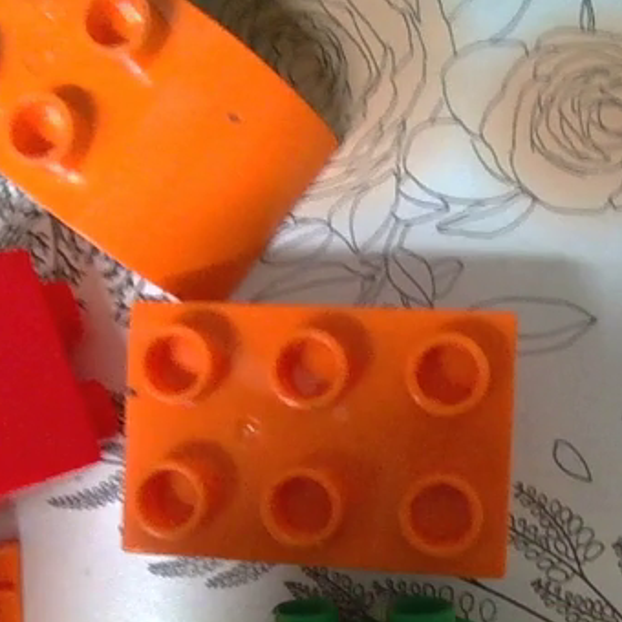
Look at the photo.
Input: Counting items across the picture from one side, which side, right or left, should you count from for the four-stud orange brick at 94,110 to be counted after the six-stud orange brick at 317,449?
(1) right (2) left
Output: 1
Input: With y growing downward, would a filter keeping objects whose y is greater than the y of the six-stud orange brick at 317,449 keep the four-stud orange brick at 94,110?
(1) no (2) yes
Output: 1
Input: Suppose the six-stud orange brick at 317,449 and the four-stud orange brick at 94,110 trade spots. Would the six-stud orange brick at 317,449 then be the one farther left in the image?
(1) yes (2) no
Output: 1
